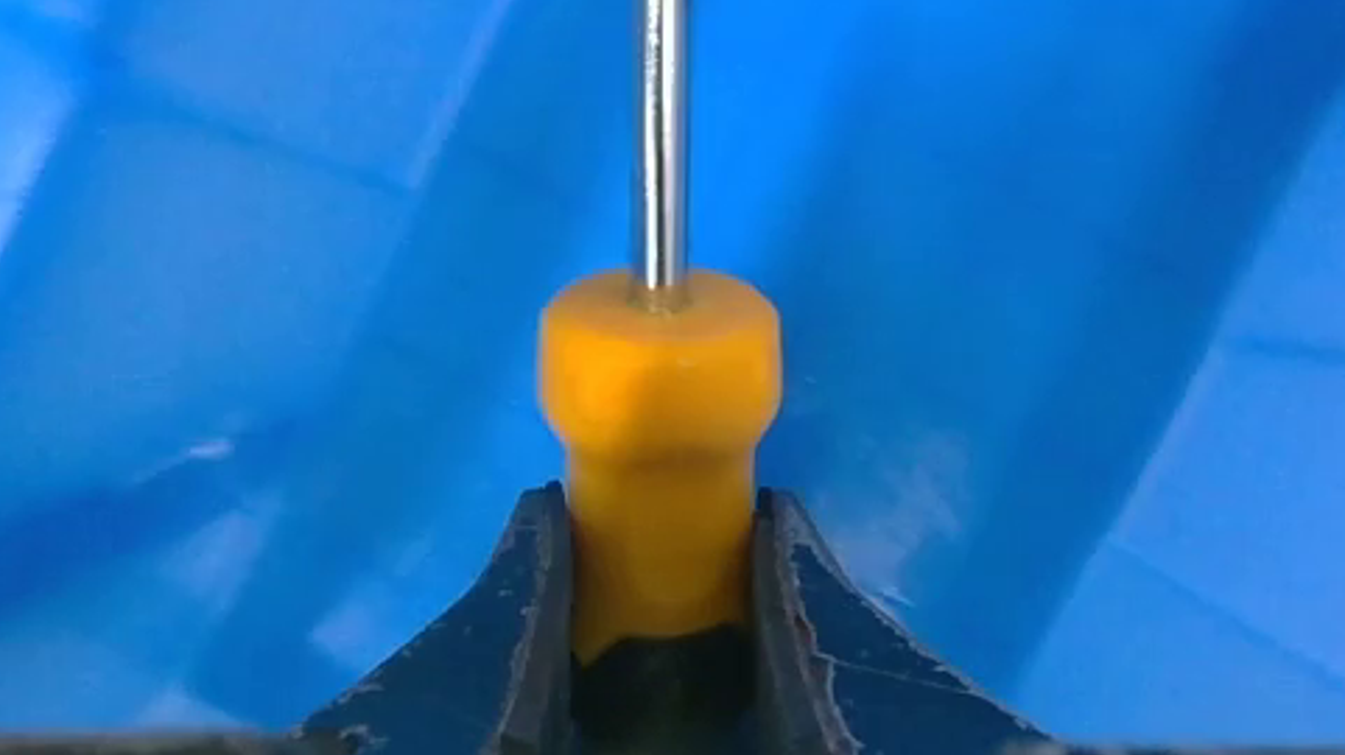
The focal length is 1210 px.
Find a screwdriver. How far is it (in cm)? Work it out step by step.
Location: (655, 334)
Endpoints: (541, 371), (778, 371)
Size in the image = 778 − 541 = 237 px
Actual size ≈ 2.4 cm
Distance = focal length × actual size / size in the image = 1210 × 2.4 / 237 = 12.3 cm
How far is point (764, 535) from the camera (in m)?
0.122
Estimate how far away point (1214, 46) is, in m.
0.197
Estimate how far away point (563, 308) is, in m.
0.121
